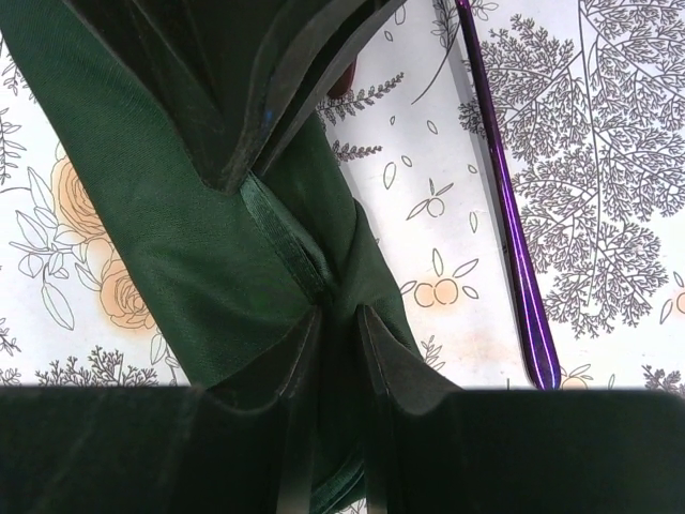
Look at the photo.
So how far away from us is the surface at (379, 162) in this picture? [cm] Around 15.6cm.
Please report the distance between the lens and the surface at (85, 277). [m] Around 0.161m.
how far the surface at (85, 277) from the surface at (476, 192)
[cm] Around 15.2cm.
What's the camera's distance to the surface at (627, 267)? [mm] Around 155mm.
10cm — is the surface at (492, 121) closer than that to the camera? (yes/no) No.
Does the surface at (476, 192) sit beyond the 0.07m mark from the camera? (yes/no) Yes.
